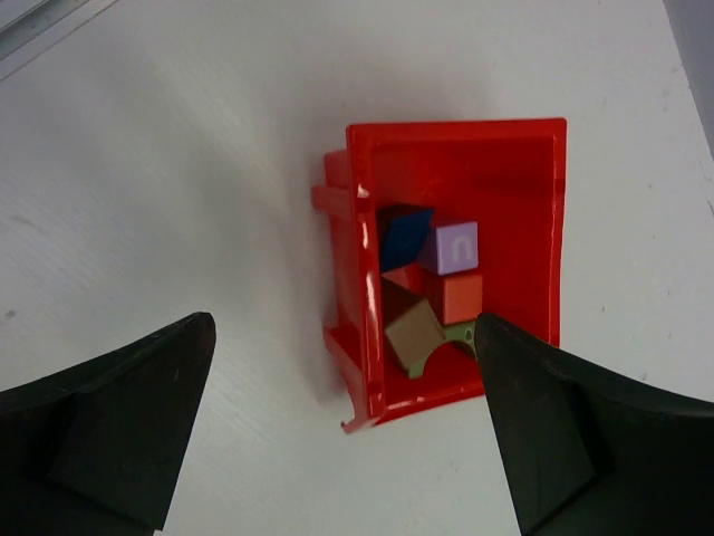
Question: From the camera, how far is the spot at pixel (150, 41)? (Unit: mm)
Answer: 218 mm

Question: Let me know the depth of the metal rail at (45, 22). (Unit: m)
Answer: 0.201 m

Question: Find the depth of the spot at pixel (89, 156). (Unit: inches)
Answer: 8.6 in

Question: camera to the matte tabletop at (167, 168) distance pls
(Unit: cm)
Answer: 23.1 cm

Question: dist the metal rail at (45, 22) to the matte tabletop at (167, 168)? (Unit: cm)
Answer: 8.1 cm

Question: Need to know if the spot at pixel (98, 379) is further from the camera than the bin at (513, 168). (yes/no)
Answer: no

